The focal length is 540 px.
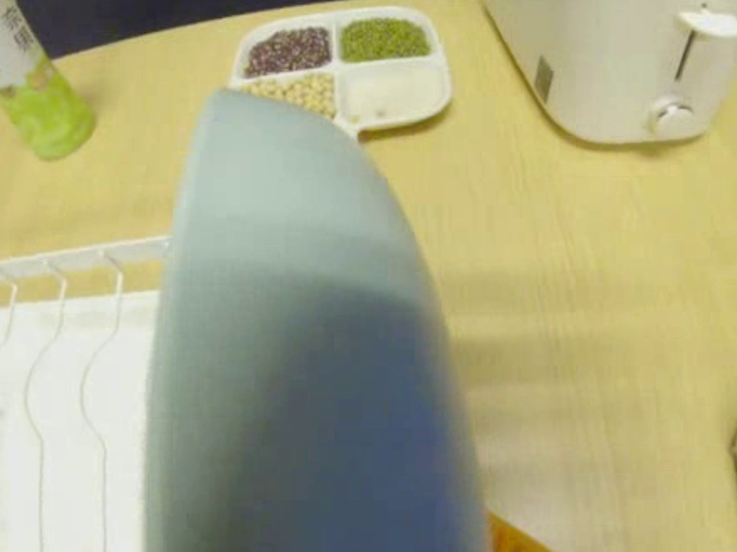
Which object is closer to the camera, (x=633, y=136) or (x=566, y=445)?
(x=566, y=445)

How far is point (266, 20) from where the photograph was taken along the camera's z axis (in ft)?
1.569

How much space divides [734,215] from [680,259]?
0.078m

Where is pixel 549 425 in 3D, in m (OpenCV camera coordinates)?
(0.093, 0.087, 0.256)

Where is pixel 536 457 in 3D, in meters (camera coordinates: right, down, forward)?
(0.084, 0.104, 0.247)

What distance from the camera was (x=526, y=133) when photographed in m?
0.370

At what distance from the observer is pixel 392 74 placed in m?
0.395

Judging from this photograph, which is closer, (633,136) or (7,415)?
(7,415)

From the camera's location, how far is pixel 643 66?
10.53 inches

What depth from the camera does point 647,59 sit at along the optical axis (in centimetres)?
26.2

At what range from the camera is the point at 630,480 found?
0.236 metres

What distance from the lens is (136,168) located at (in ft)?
1.228

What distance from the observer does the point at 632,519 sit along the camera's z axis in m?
0.224

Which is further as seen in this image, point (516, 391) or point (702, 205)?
point (702, 205)

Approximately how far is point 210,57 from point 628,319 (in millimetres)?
429

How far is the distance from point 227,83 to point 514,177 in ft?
0.848

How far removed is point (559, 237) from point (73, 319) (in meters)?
0.308
